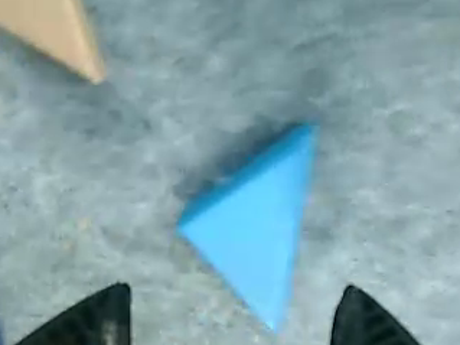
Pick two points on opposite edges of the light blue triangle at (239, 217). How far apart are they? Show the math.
Real size ≈ 2.4 cm
Edges: (184, 208), (299, 228)
Apparent size = √((299 - 184)² + (228 - 208)²) = 117 px
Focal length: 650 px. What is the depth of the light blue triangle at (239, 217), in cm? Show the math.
Depth = focal length · real size / apparent size = 650 · 2.4 / 117 = 13.3 cm
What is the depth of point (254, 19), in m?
0.123
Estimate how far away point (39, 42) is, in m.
0.119
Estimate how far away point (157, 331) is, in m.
0.159
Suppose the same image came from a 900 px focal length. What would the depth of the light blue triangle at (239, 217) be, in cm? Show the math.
Depth = focal length · real size / apparent size = 900 · 2.4 / 117 = 18.5 cm
